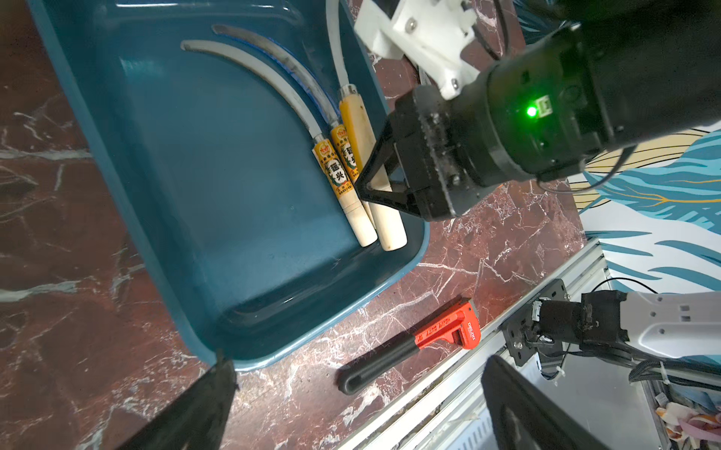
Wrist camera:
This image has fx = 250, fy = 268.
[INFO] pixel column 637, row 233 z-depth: 55 cm.
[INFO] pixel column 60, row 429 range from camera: 19 cm.
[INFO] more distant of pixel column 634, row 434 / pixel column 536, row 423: Pixel column 634, row 434.
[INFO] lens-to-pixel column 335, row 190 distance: 30 cm.
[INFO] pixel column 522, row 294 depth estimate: 46 cm.
